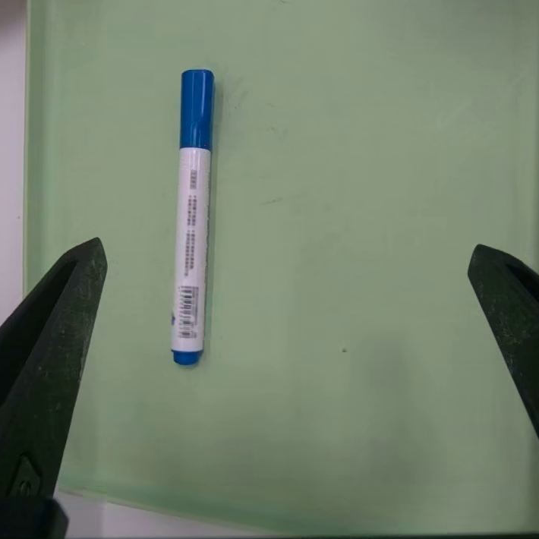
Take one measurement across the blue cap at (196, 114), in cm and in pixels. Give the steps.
True span ≈ 3.7 cm
Edges: (195, 147), (198, 69)
Span in the image = √((198 − 195)² + (147 − 69)²) = 78 px
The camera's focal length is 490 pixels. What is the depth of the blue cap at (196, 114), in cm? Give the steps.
Distance = focal length × true span ÷ span in the image = 490 × 3.7 ÷ 78 = 23.2 cm
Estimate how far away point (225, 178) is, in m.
0.247
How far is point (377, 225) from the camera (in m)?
0.223
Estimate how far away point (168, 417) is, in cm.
25.8
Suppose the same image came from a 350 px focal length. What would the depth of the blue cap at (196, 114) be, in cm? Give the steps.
Distance = focal length × true span ÷ span in the image = 350 × 3.7 ÷ 78 = 16.6 cm
